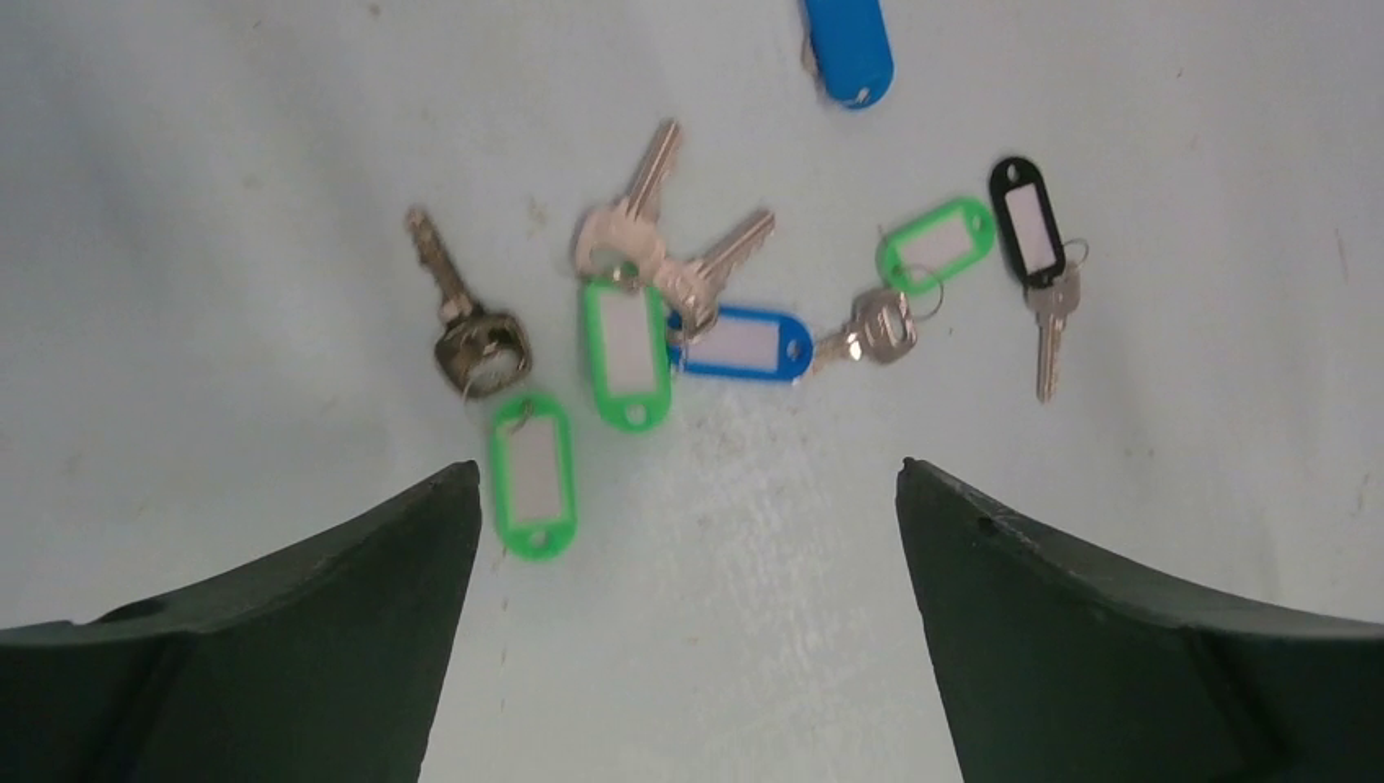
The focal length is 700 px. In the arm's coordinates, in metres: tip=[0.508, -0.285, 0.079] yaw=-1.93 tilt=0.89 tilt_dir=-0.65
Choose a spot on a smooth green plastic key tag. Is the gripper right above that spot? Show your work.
Smooth green plastic key tag: at (627, 349)
Going straight down, the gripper lands at: (621, 451)
Offset right in the picture: about 0.002 m
Offset up in the picture: about 0.029 m
Picture right, in the arm's axes = (cos(yaw), sin(yaw)) = (cos(-1.93), sin(-1.93)) = (-0.352, -0.936)
Picture up, in the arm's axes = (-sin(yaw), cos(yaw)) = (0.936, -0.352)
Move = offset right * picture right + offset up * picture up = 0.002 * (-0.352, -0.936) + 0.029 * (0.936, -0.352) = (0.026, -0.012) m
Target = tip + move = (0.508, -0.285) + (0.026, -0.012) = (0.534, -0.297) m
Length of the move = sqrt(0.026^2 + (-0.012)^2) = 0.029 m
Lined up (within 0.02 m)? 0.029 >= 0.02, so no
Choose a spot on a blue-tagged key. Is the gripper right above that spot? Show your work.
Blue-tagged key: at (756, 343)
Going straight down, the gripper lands at: (621, 451)
Offset right in the picture: about 0.042 m
Offset up in the picture: about 0.032 m
Picture right, in the arm's axes = (cos(yaw), sin(yaw)) = (cos(-1.93), sin(-1.93)) = (-0.352, -0.936)
Picture up, in the arm's axes = (-sin(yaw), cos(yaw)) = (0.936, -0.352)
Move = offset right * picture right + offset up * picture up = 0.042 * (-0.352, -0.936) + 0.032 * (0.936, -0.352) = (0.015, -0.051) m
Target = tip + move = (0.508, -0.285) + (0.015, -0.051) = (0.523, -0.336) m
Length of the move = sqrt(0.015^2 + (-0.051)^2) = 0.053 m
Lined up (within 0.02 m)? 0.053 >= 0.02, so no
